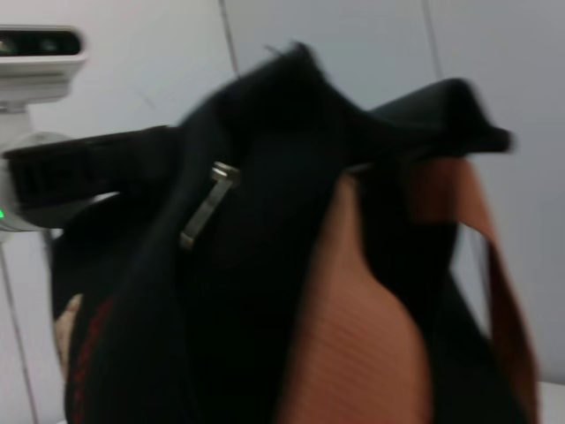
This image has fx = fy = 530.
> Find the depth of point 413,85.
Somewhere near 634 mm.
> Find the real distance, not the image one, between point 111,85 and point 413,85.
430 mm
> How far off is point 316,27 from whoever took this picture?
Looks like 729 mm.
